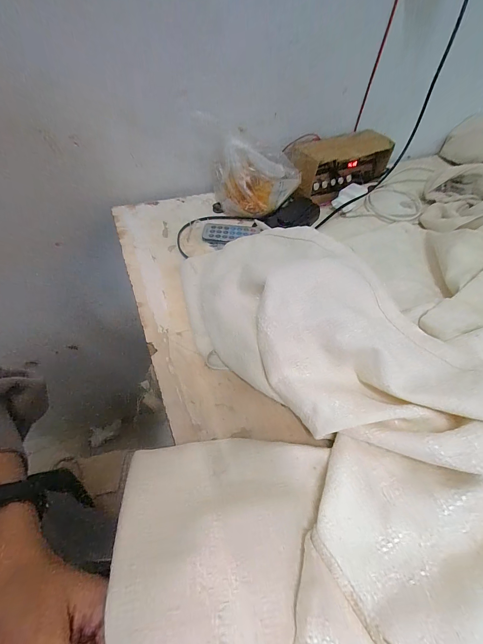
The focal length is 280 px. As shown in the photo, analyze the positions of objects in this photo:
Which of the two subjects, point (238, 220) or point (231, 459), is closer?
point (231, 459)

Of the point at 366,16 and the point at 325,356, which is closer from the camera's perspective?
the point at 325,356

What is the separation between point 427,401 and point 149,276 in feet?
1.061

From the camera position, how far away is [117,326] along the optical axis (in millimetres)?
631

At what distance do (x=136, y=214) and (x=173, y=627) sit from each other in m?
0.452

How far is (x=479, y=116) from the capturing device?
547mm

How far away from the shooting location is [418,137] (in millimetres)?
574

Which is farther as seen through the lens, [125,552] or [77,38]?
[77,38]

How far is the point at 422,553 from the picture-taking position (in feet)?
0.584

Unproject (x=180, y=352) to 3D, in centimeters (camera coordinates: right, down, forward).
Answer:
(-6.4, 3.2, 29.6)

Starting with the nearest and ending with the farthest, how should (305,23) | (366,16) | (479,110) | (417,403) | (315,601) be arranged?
(315,601) → (417,403) → (305,23) → (366,16) → (479,110)

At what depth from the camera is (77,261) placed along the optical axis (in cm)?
50.4

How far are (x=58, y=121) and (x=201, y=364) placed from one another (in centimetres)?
34.9

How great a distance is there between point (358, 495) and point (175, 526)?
126 millimetres

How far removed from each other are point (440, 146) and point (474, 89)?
10.3 cm

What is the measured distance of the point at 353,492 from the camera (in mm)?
197

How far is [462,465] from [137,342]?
63.6 cm

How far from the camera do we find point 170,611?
14.6 cm

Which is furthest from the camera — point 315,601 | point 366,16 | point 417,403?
point 366,16

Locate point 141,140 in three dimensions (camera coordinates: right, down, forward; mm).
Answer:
(-126, -229, 355)

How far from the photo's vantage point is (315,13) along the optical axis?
273 mm

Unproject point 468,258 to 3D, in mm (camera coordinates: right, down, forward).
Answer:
(267, -74, 332)

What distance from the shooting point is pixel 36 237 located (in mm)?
460
